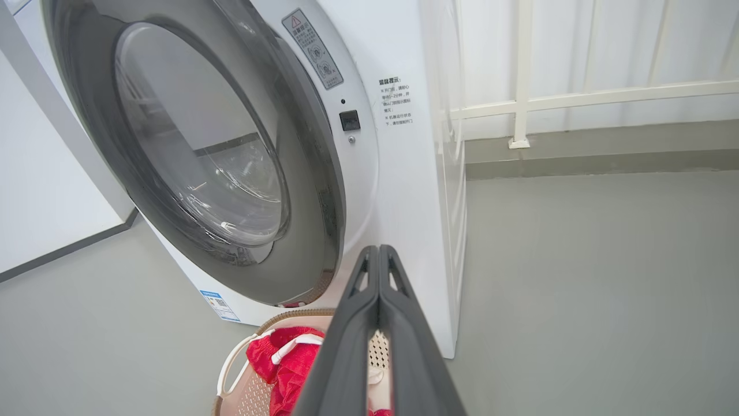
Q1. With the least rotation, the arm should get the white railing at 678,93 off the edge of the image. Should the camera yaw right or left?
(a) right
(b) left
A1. (b) left

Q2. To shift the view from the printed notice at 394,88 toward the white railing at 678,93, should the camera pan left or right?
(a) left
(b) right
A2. (b) right

